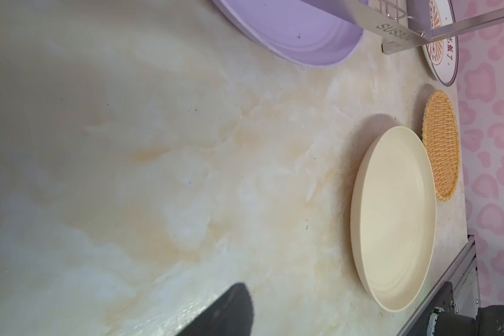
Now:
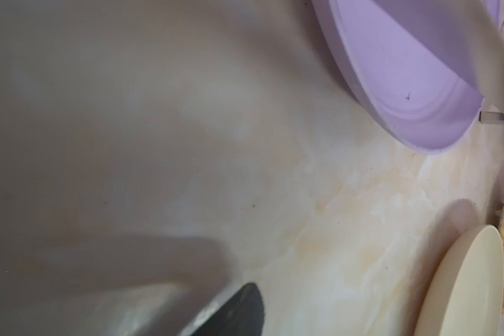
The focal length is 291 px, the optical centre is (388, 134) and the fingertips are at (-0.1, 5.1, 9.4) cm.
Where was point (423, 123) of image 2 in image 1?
[317, 52]
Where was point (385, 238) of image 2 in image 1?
[308, 138]
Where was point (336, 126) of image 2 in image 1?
[243, 60]
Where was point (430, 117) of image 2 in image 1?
[322, 48]
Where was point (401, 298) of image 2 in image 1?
[335, 182]
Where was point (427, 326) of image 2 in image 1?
[356, 195]
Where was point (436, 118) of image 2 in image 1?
[328, 48]
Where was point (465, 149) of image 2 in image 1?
[372, 74]
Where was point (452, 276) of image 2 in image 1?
[368, 158]
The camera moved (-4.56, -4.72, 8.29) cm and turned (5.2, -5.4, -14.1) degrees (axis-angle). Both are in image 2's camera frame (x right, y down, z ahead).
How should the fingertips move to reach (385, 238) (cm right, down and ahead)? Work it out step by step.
In image 1: (308, 138)
Lens distortion: small
With the camera's turn undone = (308, 138) rotated by (-5.2, 5.4, 14.1) degrees = (335, 148)
Disparity in y = 148 − 238 = -90 px
Pixels from centre = 148 − 134 = 14 px
Depth = (focal length × move down − pixels from centre × move ahead) ÷ disparity = (291 × (-4.72) − 14 × 8.29) ÷ (-90) = (-1373.52 − 116.06) ÷ (-90) = -1489.58 ÷ (-90) = 16.6 cm
Right of the camera ≈ -0.2 cm
Down from the camera ≈ 5.5 cm
Offset = (right, down, depth) − fingertips = (-0.2, 5.5, 16.6) − (-0.1, 5.1, 9.4) = (-0.1, 0.4, 7.2) cm
Would closing now pinch that exact spot? no
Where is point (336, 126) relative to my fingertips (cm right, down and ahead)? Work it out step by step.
In image 1: (243, 60)
Lens distortion: small, but non-square pixels can throw off triangulation
Depth ≈ 13.4 cm
Right of the camera = (x − centre x) × depth ÷ focal length = (336 − 388) × 13.4 ÷ 291 = -2.4 cm
Down from the camera = (y − centre y) × depth ÷ focal length = (126 − 134) × 13.4 ÷ 291 = -0.4 cm
Offset = (right, down, depth) − fingertips = (-2.4, -0.4, 13.4) − (-0.1, 5.1, 9.4) = (-2.3, -5.5, 4.0) cm
Would closing now pinch that exact spot? no
